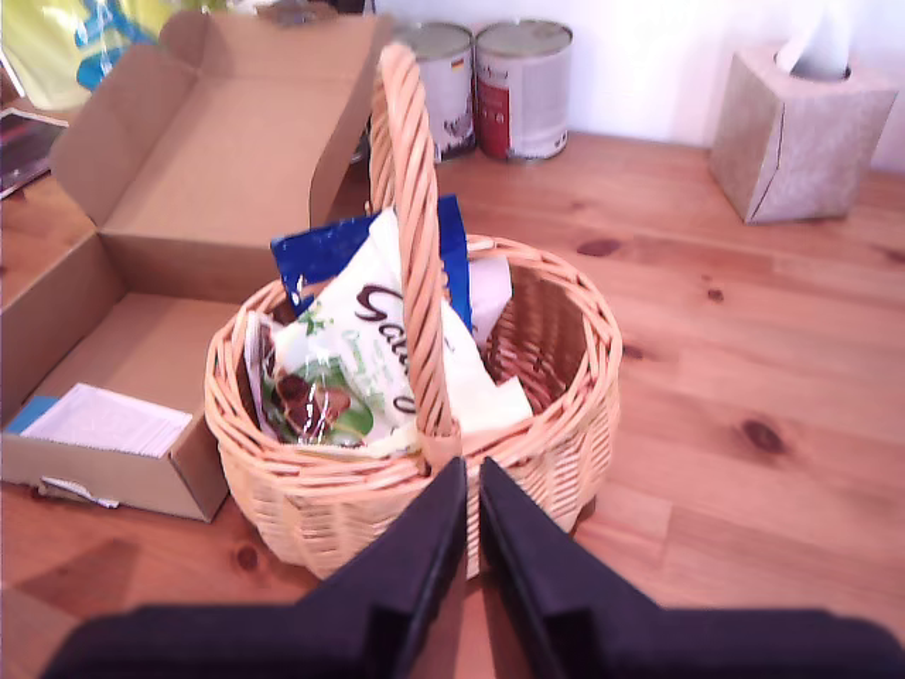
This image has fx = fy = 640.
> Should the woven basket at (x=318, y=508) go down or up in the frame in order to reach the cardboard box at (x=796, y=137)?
up
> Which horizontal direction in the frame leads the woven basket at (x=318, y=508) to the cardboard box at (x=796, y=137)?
right
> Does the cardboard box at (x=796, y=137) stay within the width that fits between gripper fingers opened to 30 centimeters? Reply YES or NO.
YES
